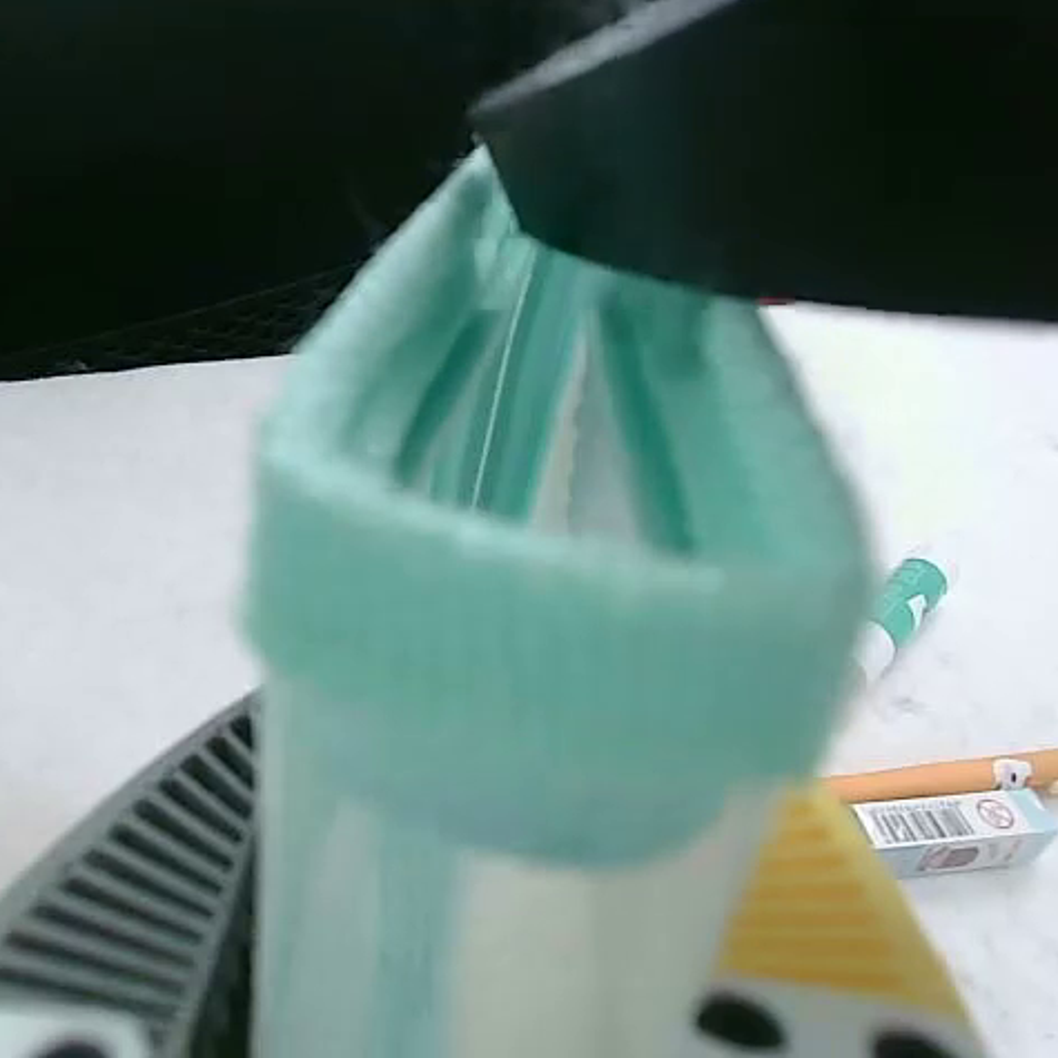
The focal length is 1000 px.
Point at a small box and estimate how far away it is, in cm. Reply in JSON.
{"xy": [990, 829], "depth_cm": 28.5}
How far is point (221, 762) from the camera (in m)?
0.158
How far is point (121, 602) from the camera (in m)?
0.378
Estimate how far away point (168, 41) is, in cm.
53.7
